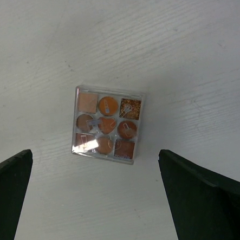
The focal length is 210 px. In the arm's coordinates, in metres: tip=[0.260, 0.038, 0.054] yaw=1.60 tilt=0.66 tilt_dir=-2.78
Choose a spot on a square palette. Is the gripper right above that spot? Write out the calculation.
Square palette: at (106, 124)
Where the gripper would land: (109, 133)
Error right in the image ≈ -0.004 m
Error up in the image ≈ 0.008 m
Image right, in the arm's axes = (cos(yaw), sin(yaw)) = (cos(1.60), sin(1.60)) = (-0.029, 1.000)
Image up, in the arm's axes = (-sin(yaw), cos(yaw)) = (-1.000, -0.029)
Move = error right × image right + error up × image up = -0.004 × (-0.029, 1.000) + 0.008 × (-1.000, -0.029) = (-0.008, -0.004) m
Target = tip + move = (0.260, 0.038) + (-0.008, -0.004) = (0.252, 0.034) m
Length of the move = √((-0.008)² + (-0.004)²) = 0.009 m
Lined up (within 0.02 m)? 0.009 < 0.02, so yes
